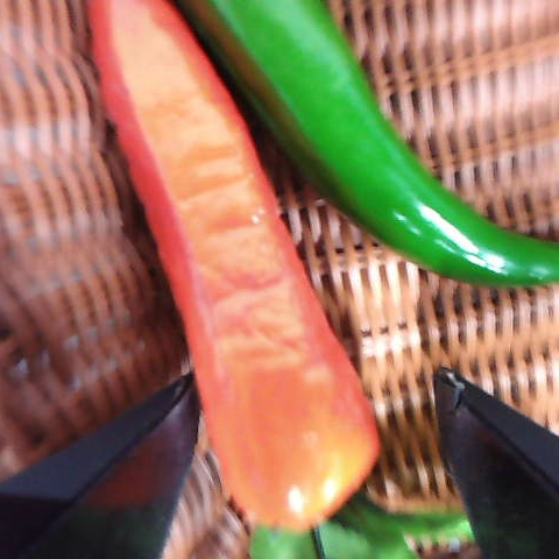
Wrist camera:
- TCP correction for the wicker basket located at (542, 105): right by 2.4 in, up by 2.5 in
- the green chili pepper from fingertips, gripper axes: left by 0.3 in, up by 3.0 in, forward by 0.8 in
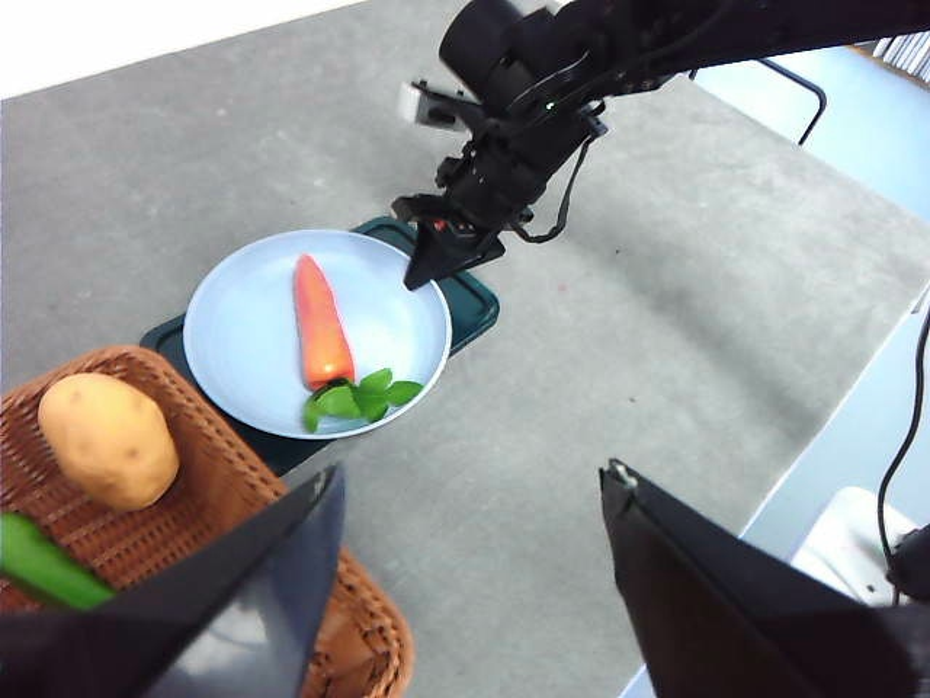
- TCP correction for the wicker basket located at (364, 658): left by 2.5 in, down by 8.7 in
